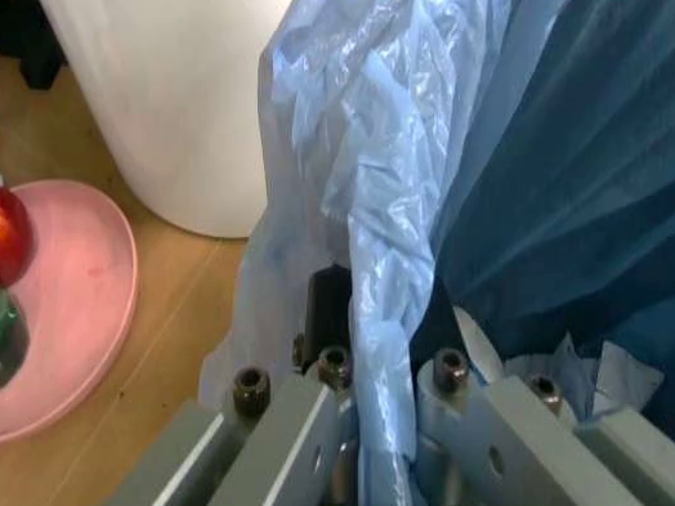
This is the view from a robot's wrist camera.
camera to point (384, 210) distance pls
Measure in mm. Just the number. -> 103
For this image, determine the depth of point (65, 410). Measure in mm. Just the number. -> 377
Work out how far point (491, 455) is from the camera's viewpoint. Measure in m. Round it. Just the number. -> 0.08
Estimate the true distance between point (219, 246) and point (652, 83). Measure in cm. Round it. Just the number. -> 40
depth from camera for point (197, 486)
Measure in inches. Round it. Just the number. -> 3
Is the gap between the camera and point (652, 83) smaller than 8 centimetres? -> no
